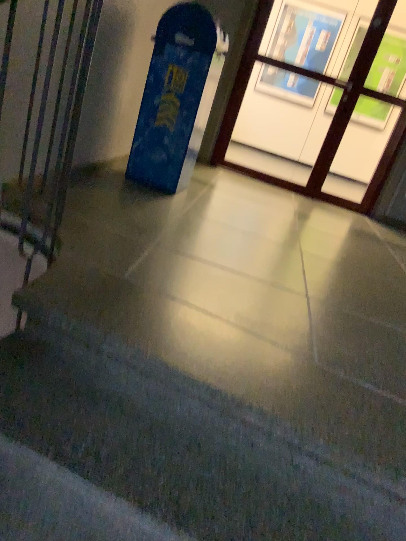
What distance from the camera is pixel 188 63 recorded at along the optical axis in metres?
2.71

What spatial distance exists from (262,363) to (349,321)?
2.23 feet

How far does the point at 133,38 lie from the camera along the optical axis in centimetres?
294

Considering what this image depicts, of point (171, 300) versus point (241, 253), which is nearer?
point (171, 300)

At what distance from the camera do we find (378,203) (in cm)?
441

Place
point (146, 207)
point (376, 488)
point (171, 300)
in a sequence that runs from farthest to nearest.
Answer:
point (146, 207) → point (171, 300) → point (376, 488)

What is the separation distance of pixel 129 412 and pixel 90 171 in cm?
196

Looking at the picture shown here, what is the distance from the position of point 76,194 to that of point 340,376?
1.61 metres

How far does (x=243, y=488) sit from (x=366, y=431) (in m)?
0.37

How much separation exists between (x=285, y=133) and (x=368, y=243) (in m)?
1.55

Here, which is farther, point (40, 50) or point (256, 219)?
point (256, 219)

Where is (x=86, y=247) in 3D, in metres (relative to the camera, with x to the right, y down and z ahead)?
(-0.46, -0.07, 1.81)

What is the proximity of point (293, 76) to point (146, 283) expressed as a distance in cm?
331

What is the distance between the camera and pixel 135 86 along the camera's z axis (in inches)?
126

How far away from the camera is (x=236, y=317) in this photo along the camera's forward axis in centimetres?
162

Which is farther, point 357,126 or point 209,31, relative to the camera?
point 357,126

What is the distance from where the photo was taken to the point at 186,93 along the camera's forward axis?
277cm

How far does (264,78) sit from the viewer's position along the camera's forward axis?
4.27m

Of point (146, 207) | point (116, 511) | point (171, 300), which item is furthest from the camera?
point (146, 207)

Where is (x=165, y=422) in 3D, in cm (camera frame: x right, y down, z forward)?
(-10, 44, 125)

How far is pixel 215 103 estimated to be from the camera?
4320 millimetres

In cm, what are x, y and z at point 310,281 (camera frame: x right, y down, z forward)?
(53, 8, 222)

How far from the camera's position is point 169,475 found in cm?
110
